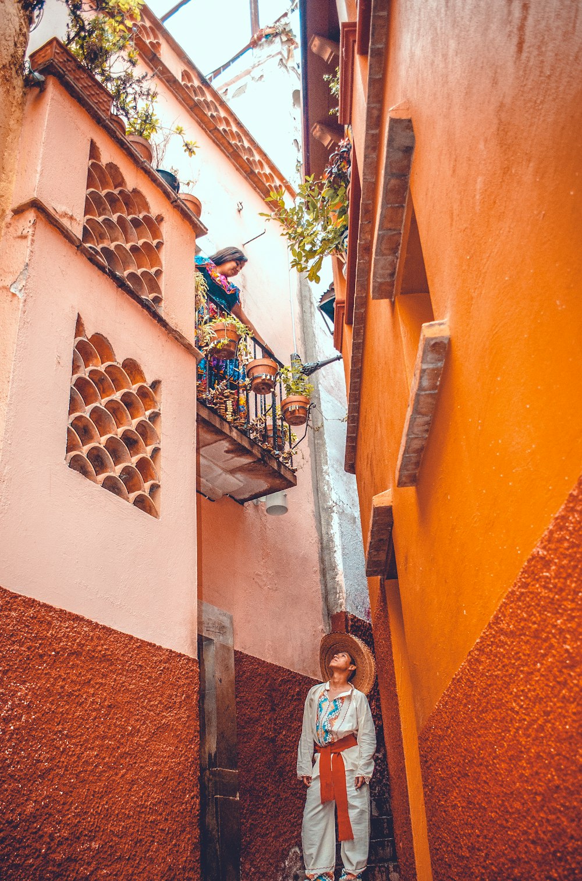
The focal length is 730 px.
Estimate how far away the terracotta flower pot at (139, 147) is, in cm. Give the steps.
Opposite edges: (127, 134), (151, 163)
True size ≈ 31.5 cm
Apparent size = sqrt((151 - 127)^2 + (163 - 134)^2) = 38 px
Distance = focal length * true size / apparent size = 730 * 31.5 / 38 = 605.1 cm
